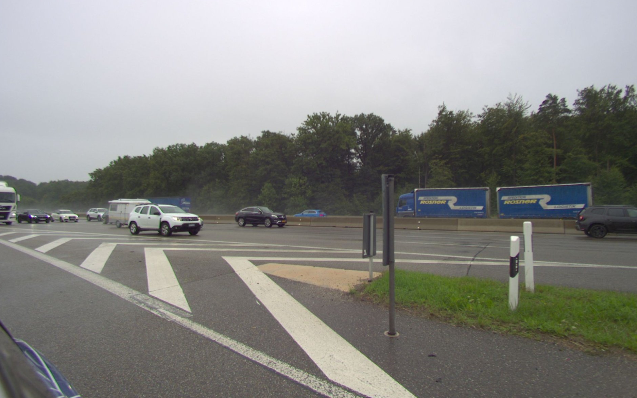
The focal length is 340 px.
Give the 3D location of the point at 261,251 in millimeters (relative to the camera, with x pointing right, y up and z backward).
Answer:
(-1722, -1557, -10295)

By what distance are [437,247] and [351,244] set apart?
2.98 m

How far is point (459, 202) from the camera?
37.4m

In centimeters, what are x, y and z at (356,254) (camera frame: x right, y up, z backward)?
(106, -148, -941)

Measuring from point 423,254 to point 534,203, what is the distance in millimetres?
30669

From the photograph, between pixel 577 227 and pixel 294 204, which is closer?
pixel 577 227

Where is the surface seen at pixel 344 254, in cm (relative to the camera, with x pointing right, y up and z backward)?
(72, -150, -944)

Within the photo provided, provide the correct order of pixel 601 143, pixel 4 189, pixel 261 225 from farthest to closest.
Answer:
1. pixel 601 143
2. pixel 4 189
3. pixel 261 225

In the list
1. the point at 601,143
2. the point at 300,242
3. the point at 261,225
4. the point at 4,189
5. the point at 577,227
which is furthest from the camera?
the point at 601,143

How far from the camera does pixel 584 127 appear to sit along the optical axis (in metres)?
69.4

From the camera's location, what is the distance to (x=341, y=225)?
28022 millimetres

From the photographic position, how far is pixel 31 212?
36440 mm

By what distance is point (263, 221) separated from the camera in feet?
91.1

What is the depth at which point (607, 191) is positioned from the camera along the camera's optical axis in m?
31.2

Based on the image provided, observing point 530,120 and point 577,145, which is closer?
point 577,145

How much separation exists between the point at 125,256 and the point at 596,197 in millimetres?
38195

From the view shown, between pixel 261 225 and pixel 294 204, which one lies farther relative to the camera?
pixel 294 204

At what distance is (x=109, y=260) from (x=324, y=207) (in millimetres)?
70032

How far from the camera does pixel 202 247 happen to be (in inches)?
448

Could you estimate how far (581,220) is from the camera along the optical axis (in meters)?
17.3

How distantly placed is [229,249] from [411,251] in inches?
224

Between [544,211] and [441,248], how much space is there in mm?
28906

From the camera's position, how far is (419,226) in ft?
81.3
